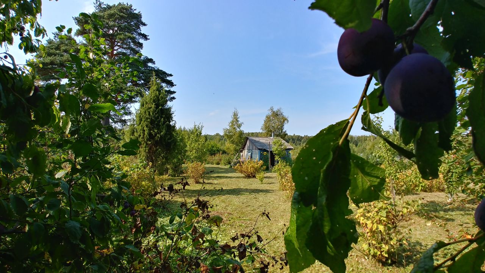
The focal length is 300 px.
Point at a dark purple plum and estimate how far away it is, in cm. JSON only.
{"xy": [420, 88], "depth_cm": 15.0}
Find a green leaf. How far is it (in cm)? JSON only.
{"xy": [333, 213], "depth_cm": 17.9}
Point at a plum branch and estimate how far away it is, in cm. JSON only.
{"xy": [356, 110], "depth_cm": 19.7}
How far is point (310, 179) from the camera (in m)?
0.197
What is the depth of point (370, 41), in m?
0.155
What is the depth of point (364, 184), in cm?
23.5
